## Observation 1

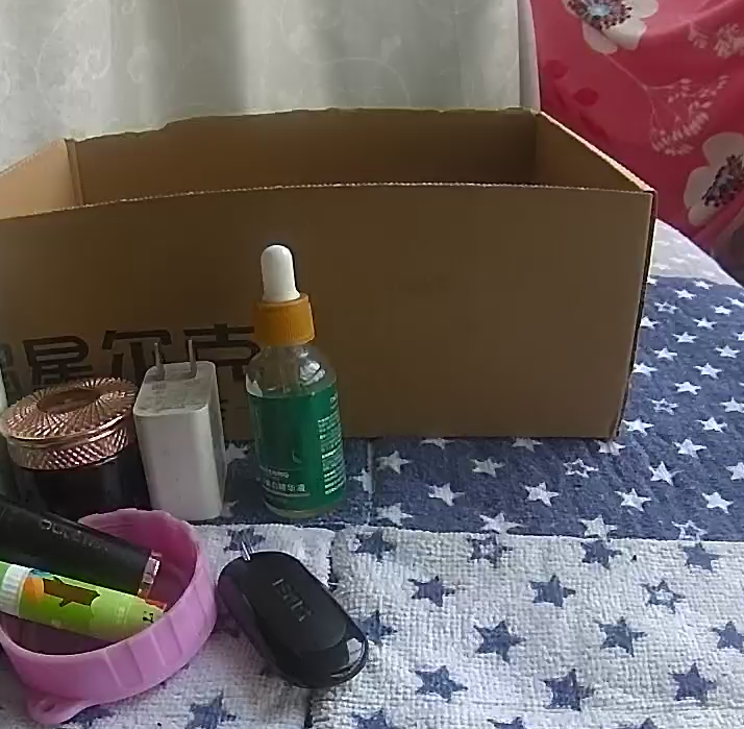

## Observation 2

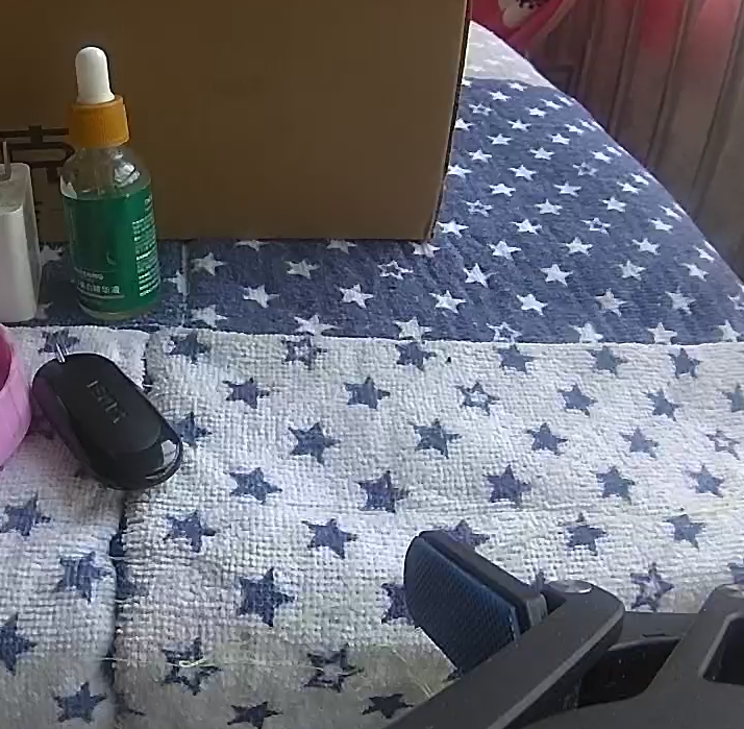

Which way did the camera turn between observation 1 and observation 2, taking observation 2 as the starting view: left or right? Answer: left
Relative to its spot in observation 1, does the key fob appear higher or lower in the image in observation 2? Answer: higher
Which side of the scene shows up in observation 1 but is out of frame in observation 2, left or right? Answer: left
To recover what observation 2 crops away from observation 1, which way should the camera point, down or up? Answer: up
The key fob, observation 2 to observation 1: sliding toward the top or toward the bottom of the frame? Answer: toward the bottom
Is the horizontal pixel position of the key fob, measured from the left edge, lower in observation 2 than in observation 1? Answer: yes
